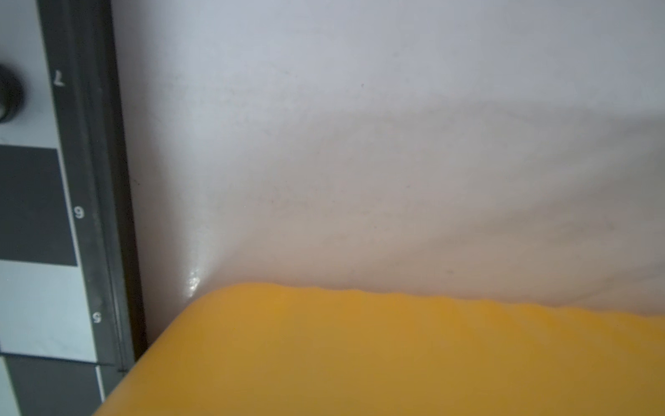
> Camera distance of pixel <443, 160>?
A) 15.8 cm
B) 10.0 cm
B
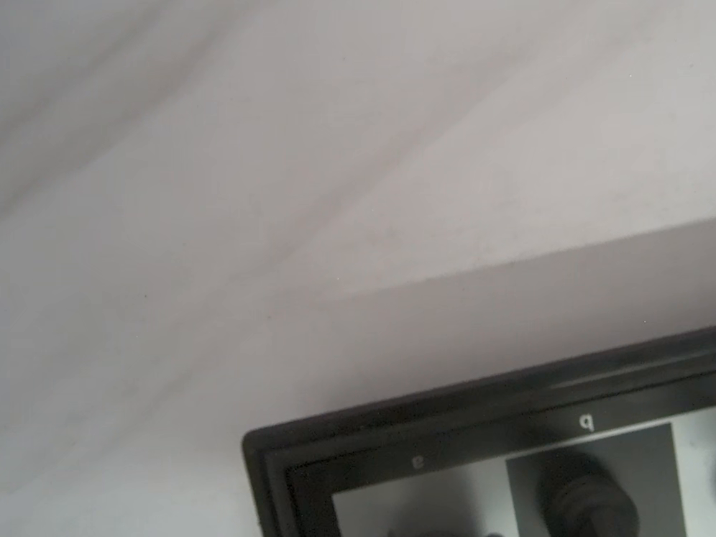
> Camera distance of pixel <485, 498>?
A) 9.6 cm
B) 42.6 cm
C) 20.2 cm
A
